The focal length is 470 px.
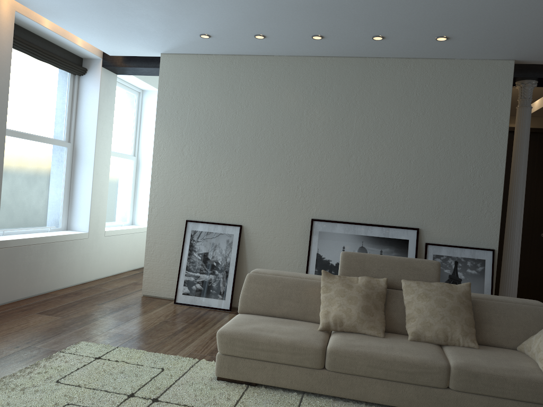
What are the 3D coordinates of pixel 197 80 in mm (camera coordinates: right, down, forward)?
(-893, -1489, 5679)

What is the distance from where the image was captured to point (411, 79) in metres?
5.17

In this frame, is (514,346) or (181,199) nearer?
(514,346)

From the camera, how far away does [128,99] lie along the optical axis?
25.3ft

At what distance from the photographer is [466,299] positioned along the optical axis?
3466 millimetres

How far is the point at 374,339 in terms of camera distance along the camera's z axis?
3.34m

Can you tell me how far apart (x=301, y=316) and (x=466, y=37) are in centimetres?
303

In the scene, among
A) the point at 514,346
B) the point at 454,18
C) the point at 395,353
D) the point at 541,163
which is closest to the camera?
the point at 395,353

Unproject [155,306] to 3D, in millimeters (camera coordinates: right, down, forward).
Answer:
(-1313, 1169, 5330)

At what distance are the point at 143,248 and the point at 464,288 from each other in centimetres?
563

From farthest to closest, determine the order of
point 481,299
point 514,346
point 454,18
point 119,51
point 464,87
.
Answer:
point 119,51 → point 464,87 → point 454,18 → point 481,299 → point 514,346

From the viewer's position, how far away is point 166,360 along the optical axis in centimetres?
362

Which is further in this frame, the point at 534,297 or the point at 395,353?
the point at 534,297

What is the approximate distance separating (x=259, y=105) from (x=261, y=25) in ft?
3.68

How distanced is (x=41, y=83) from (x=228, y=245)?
3008 millimetres

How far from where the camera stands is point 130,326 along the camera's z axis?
14.7 feet

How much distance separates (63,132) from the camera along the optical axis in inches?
244

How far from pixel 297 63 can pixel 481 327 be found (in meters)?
3.43

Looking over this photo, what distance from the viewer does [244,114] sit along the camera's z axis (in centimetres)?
555

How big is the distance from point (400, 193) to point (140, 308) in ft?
10.3

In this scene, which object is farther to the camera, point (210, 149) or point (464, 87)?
point (210, 149)

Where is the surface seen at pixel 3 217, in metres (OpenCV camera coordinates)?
(-2.98, 0.15, 5.24)

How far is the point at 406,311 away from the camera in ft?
11.5
